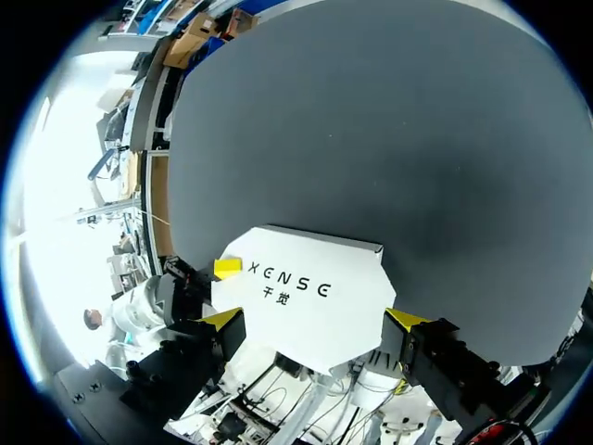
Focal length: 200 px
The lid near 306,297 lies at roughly 224 millimeters from the camera.
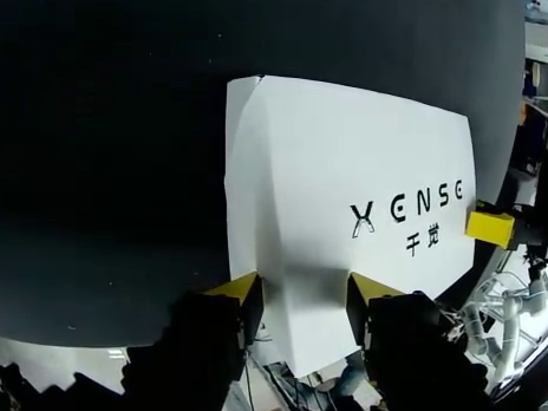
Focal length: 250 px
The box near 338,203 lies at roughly 104 millimeters from the camera.
